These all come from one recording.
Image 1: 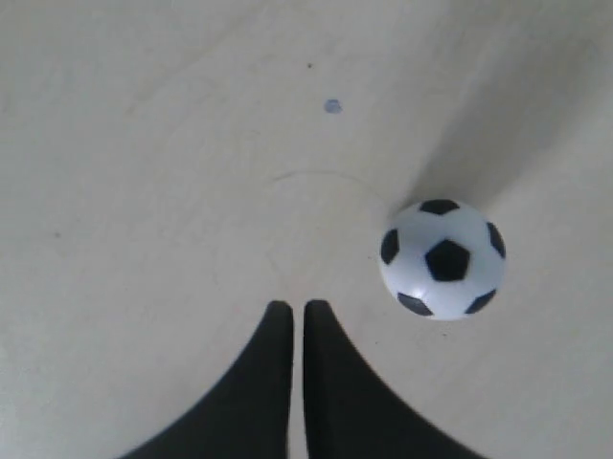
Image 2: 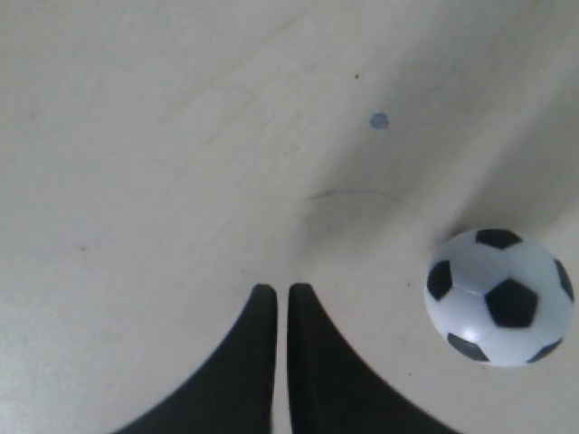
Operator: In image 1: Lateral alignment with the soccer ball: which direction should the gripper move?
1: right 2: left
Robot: 1
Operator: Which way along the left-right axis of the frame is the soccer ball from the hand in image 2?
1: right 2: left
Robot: 1
